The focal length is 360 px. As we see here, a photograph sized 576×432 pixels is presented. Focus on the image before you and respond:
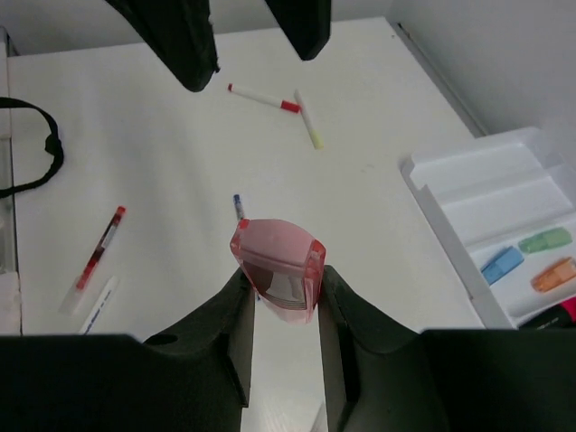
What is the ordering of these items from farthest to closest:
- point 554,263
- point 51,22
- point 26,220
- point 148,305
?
point 51,22, point 554,263, point 26,220, point 148,305

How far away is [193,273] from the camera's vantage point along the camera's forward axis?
1.421 ft

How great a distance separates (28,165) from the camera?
18.66 inches

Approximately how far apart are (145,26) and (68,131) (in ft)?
1.651

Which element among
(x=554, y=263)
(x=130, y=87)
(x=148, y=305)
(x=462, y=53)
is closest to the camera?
(x=148, y=305)

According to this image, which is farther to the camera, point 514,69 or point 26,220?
point 514,69

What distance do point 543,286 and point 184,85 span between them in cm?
54.7

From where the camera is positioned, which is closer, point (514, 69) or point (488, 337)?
point (488, 337)

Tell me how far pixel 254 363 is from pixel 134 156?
325mm

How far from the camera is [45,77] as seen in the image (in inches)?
21.79

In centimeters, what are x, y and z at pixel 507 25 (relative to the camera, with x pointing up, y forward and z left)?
(32.2, 59.3, -37.2)

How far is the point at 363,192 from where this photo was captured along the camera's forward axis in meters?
0.525

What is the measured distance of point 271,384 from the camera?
0.384 m

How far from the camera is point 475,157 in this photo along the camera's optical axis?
1.921ft

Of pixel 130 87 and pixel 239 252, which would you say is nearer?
pixel 239 252

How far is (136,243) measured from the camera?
44.2cm

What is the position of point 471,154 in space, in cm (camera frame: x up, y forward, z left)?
(10.2, 58.5, -30.6)

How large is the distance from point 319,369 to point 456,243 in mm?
244

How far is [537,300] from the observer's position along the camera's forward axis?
0.468 m

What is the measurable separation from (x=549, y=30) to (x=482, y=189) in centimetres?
26.2

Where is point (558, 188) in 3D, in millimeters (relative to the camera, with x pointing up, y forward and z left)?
(46, 575, -447)

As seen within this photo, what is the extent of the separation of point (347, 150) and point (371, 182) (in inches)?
2.59

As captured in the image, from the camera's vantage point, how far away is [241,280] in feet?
0.401
